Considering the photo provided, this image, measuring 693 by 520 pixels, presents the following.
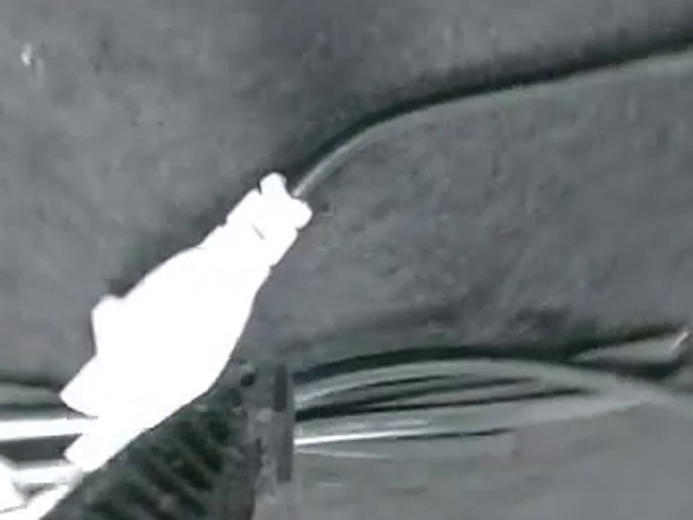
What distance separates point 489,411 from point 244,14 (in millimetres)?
89

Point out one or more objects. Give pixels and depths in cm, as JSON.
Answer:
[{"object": "lone white two-prong plug", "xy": [177, 322], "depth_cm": 14.5}]

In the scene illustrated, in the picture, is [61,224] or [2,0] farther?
[61,224]

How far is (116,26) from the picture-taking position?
0.374 ft

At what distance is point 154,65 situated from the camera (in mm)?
118

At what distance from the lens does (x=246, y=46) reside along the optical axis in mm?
117

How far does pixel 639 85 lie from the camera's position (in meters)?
0.124

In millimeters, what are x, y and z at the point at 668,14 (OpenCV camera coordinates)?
(42, -32, 117)

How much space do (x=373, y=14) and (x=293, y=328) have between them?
57 mm

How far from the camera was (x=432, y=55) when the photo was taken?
119 millimetres

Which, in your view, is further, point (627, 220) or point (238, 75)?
point (627, 220)

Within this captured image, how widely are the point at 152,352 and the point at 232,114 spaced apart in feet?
0.154

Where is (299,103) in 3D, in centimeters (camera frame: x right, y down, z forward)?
(-0.6, -2.2, 12.3)

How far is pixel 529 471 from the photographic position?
0.594 feet

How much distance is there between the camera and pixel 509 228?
0.457 feet

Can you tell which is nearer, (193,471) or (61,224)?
(193,471)

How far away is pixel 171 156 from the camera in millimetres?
127

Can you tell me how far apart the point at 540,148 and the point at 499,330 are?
0.037 metres
